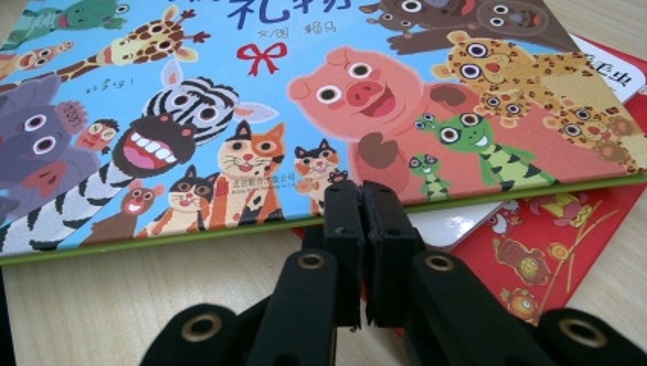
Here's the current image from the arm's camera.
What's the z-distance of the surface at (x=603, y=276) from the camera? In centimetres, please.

11.9

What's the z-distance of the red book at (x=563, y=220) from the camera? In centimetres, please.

12.2

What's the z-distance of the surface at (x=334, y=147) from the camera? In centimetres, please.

10.6

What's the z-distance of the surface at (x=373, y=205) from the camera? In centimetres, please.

8.0

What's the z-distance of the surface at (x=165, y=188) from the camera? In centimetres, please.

10.4

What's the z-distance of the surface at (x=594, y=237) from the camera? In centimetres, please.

12.5

